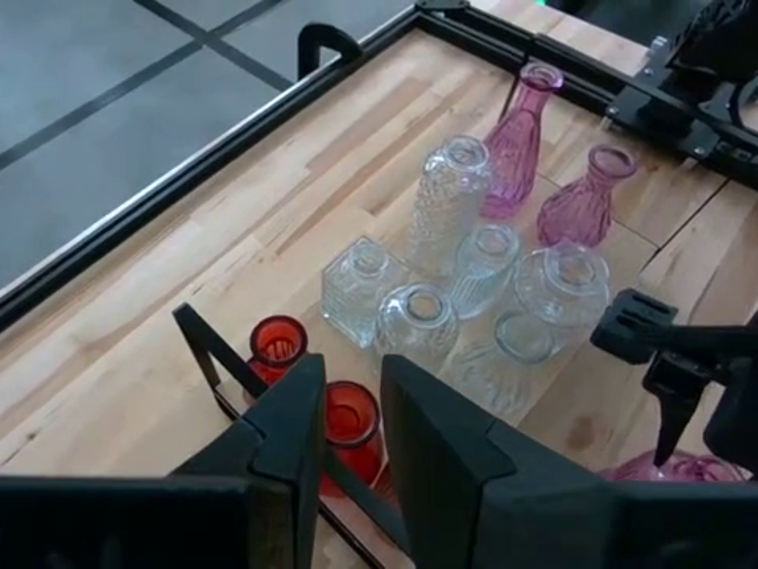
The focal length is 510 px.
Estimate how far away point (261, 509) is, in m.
0.035
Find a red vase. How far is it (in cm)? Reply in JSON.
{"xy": [352, 435], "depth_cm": 30.8}
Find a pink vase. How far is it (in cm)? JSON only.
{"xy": [515, 136], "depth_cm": 44.8}
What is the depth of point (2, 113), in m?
1.967
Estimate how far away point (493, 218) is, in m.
0.513
